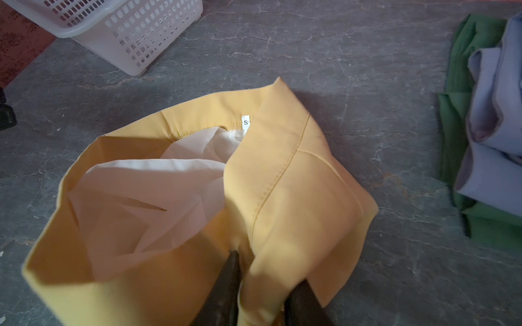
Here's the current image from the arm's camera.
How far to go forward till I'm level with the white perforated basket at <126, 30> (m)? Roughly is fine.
0.26 m

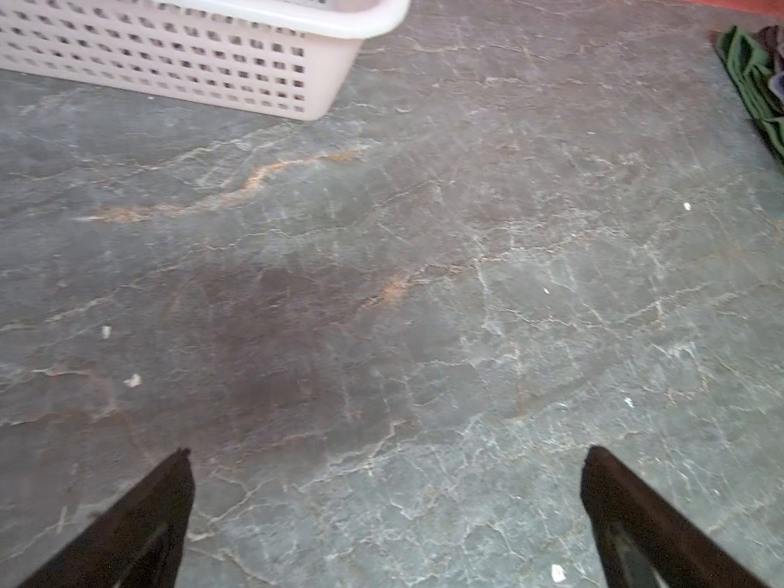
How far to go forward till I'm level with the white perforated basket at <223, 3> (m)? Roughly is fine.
0.13 m

